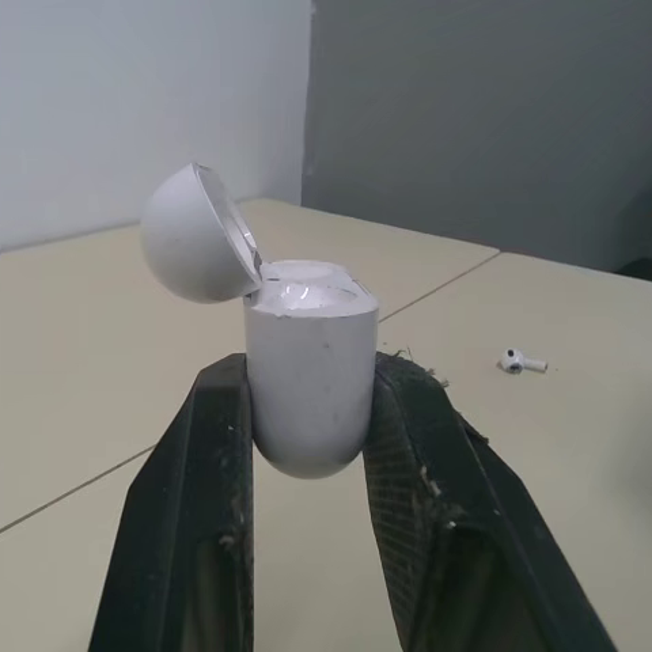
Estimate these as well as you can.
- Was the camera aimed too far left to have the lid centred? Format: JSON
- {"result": "no"}
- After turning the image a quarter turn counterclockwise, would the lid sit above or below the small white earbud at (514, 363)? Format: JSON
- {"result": "below"}
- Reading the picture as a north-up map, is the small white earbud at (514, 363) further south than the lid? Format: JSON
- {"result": "yes"}
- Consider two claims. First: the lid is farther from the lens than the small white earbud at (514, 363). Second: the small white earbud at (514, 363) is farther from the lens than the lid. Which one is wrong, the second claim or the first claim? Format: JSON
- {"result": "the first claim"}
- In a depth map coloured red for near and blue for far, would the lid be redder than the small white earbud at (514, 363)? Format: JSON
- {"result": "yes"}
